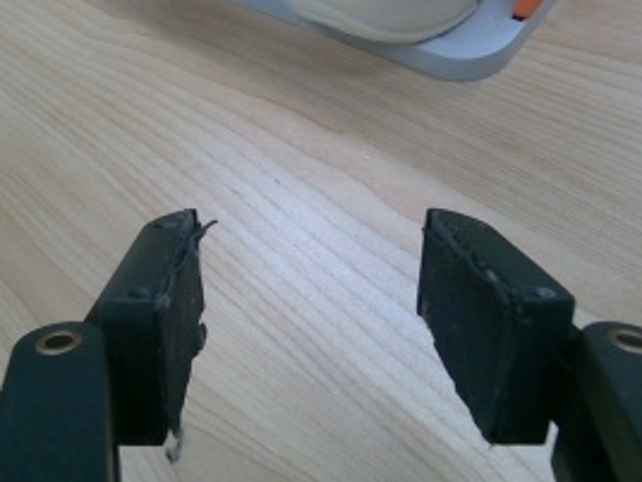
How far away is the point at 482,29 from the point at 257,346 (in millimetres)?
155

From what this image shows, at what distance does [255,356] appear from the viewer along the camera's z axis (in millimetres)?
179

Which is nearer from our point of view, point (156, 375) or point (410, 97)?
point (156, 375)

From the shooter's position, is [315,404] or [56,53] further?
[56,53]

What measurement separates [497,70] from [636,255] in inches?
3.56

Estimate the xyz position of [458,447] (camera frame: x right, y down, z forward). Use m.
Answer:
(0.040, 0.060, 0.158)

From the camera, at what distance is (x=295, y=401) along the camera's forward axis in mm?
170

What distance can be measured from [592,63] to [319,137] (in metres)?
0.112

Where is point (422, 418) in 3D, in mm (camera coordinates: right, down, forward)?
(30, 54, 163)

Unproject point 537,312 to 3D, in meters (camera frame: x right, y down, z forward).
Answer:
(0.029, 0.010, 0.074)

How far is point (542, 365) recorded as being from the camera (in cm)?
7.7

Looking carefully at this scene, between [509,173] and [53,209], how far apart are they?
0.191 m

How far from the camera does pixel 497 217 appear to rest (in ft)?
0.624

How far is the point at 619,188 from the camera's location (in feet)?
0.620

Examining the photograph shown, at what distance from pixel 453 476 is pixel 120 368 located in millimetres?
117

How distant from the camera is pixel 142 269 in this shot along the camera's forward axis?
78 mm

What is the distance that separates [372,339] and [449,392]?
28mm

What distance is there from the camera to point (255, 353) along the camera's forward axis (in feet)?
0.589

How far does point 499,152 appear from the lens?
0.666 ft

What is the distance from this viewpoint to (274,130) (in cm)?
22.5

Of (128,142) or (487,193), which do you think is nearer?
(487,193)

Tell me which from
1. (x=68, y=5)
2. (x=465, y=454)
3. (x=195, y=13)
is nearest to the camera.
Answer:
(x=465, y=454)

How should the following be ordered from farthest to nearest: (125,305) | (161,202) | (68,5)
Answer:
(68,5)
(161,202)
(125,305)
